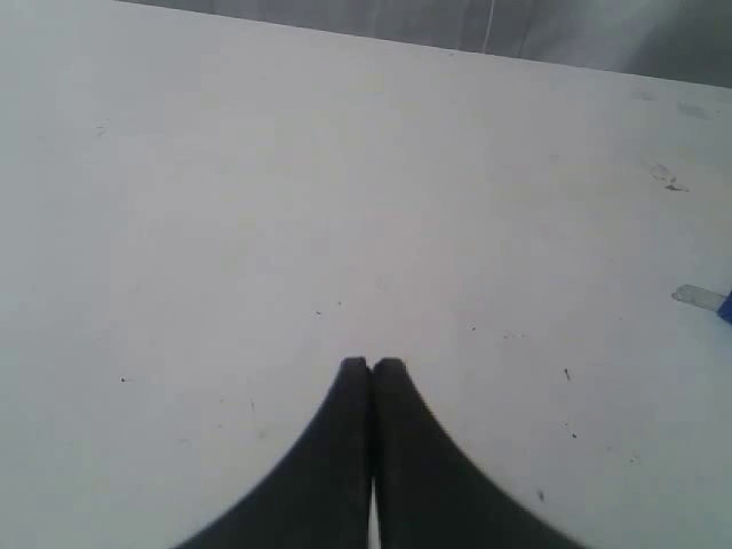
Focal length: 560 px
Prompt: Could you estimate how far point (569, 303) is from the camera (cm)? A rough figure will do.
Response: It's roughly 35 centimeters from the lens.

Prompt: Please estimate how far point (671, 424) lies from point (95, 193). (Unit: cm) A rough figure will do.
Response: approx 38 centimeters

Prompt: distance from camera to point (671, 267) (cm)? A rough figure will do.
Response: Roughly 39 centimeters from the viewpoint.

